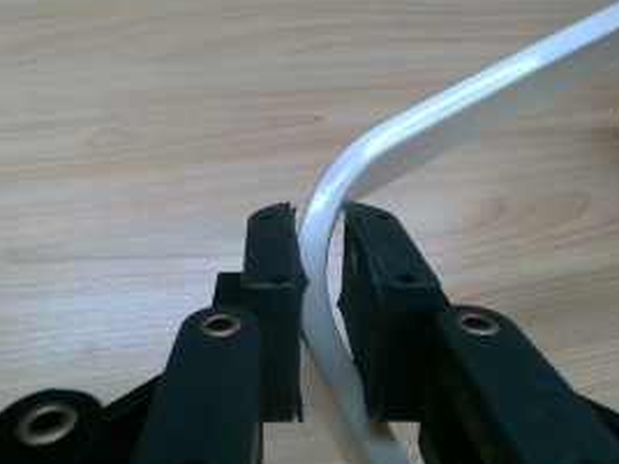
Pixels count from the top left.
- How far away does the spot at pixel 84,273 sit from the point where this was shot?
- approx. 7.5 inches
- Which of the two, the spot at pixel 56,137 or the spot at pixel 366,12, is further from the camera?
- the spot at pixel 366,12
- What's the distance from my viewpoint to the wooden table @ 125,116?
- approx. 9.1 inches
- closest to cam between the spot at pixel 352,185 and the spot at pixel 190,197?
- the spot at pixel 352,185
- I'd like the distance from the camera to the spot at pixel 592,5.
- approx. 12.8 inches
